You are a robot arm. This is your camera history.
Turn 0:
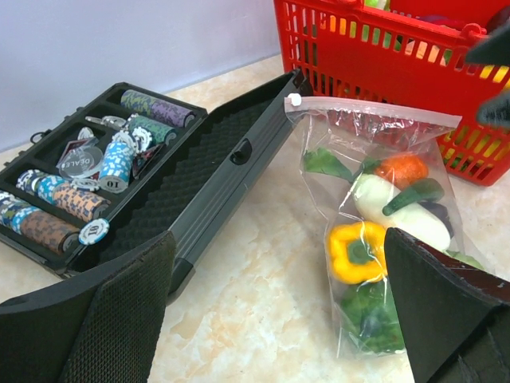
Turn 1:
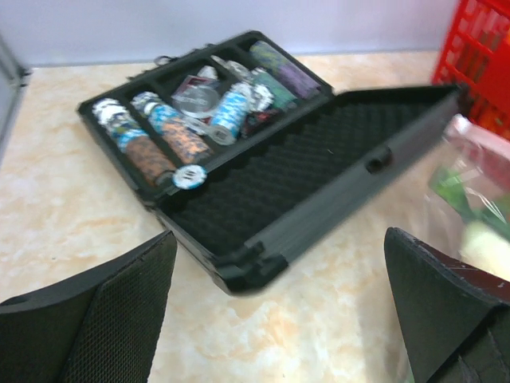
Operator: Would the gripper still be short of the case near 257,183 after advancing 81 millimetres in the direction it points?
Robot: yes
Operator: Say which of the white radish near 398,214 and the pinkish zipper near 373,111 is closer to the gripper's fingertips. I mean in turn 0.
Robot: the white radish
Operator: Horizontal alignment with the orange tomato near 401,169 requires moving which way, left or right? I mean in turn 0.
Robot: right
